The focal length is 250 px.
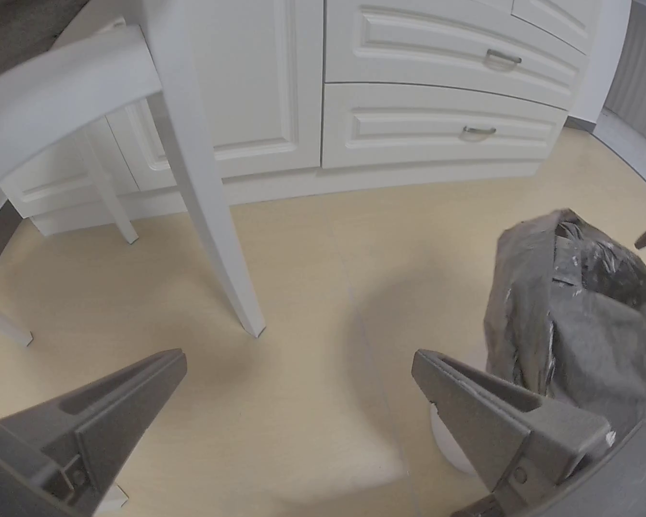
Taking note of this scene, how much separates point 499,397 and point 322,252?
433 millimetres

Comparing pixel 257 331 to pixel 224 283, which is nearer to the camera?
pixel 224 283

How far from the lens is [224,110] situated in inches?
14.47

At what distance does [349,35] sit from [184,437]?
653 mm

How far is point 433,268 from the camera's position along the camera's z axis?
47.5cm

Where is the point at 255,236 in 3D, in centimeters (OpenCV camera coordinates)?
(-13.9, -4.4, 50.0)

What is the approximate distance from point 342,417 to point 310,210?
1.344ft

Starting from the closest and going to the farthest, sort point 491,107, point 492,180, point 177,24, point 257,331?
point 177,24 < point 257,331 < point 491,107 < point 492,180

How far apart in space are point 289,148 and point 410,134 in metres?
0.269

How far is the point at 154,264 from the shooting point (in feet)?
1.441

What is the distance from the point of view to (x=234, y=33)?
271mm

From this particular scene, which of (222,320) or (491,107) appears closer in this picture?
(222,320)

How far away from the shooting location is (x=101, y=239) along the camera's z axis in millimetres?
465

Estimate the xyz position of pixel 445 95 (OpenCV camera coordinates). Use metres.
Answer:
(0.266, -0.332, 0.429)

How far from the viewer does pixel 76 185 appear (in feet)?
1.239

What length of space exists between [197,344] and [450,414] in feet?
1.248

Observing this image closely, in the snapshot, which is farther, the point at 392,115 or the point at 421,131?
the point at 421,131

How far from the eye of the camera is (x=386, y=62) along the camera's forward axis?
1.182ft

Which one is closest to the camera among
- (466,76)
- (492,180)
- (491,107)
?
(466,76)

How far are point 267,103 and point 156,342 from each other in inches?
17.75

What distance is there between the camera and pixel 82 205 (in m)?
0.429

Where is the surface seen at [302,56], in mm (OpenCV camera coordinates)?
(-28, -326, 326)

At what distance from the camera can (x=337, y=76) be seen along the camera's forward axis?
1.200ft
